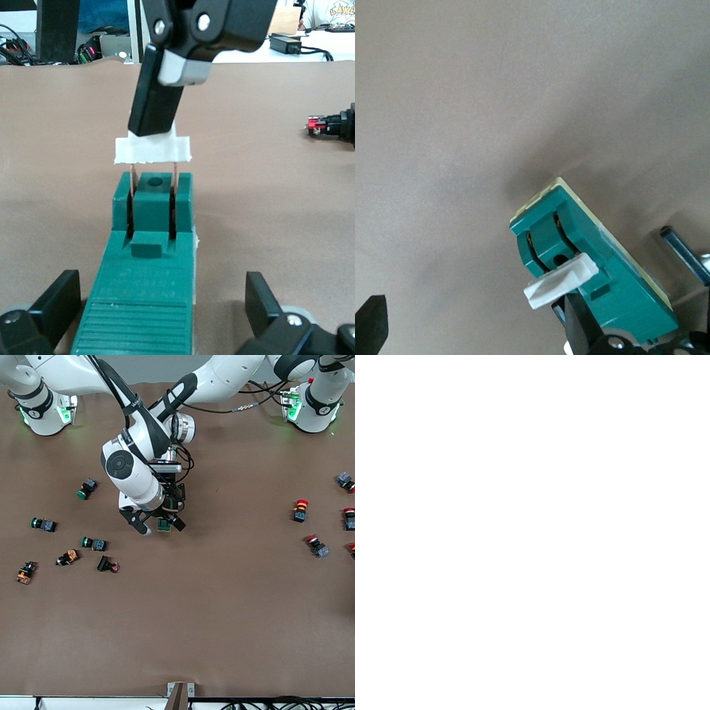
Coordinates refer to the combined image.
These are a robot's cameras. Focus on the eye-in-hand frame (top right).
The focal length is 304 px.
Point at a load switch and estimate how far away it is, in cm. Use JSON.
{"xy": [596, 266], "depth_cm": 15.9}
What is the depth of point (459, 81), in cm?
20.0
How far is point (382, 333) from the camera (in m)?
0.143
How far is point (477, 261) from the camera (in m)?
0.241
